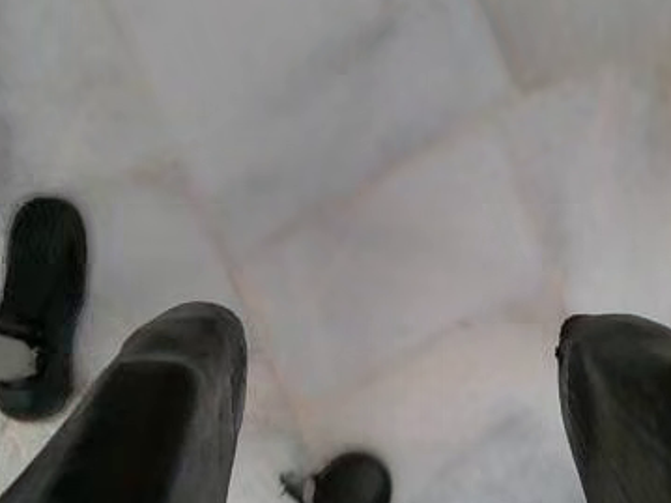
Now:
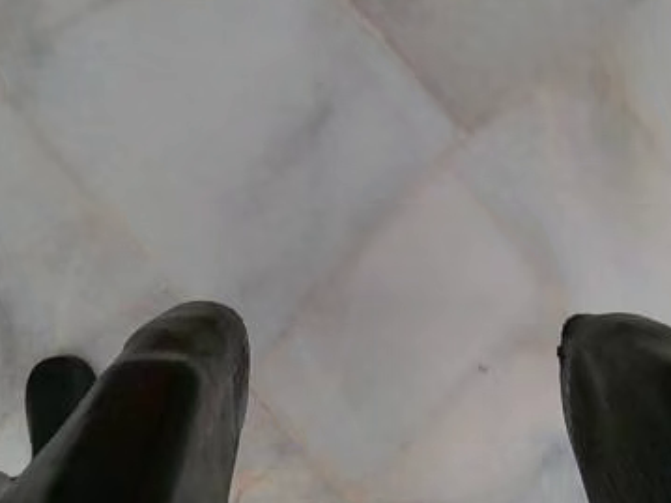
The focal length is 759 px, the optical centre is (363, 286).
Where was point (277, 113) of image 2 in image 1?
[337, 15]
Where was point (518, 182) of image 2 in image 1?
[554, 157]
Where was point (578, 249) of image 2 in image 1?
[591, 240]
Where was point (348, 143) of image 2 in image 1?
[399, 67]
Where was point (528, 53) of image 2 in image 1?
[604, 30]
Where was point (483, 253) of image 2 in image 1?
[498, 216]
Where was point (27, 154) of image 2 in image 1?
out of view
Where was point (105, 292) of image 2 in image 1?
[115, 145]
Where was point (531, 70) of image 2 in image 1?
[602, 48]
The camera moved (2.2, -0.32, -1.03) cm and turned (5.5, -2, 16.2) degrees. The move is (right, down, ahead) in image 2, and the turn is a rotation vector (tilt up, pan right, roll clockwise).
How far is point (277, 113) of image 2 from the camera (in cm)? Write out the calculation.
In image 1: (337, 15)
Lens distortion: small
With the camera's turn undone = (337, 15) rotated by (-5.5, 2, -16.2) degrees = (301, 108)
Parallax in x = 301 − 277 = 24 px
Pixels from centre = 301 − 363 = -62 px
Depth = (focal length × move right − pixels from centre × move ahead) ÷ parallax = (759 × 2.2 − (-62) × (-1.03)) ÷ 24 = (1669.8 − 63.86) ÷ 24 = 1605.94 ÷ 24 = 66.9 cm
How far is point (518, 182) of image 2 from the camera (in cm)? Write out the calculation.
In image 1: (554, 157)
Lens distortion: small
With the camera's turn undone = (554, 157) rotated by (-5.5, 2, -16.2) degrees = (546, 178)
Parallax in x = 546 − 518 = 28 px
Pixels from centre = 546 − 363 = 183 px
Depth = (focal length × move right − pixels from centre × move ahead) ÷ parallax = (759 × 2.2 − 183 × (-1.03)) ÷ 28 = (1669.8 − (-188.49)) ÷ 28 = 1858.29 ÷ 28 = 66.4 cm
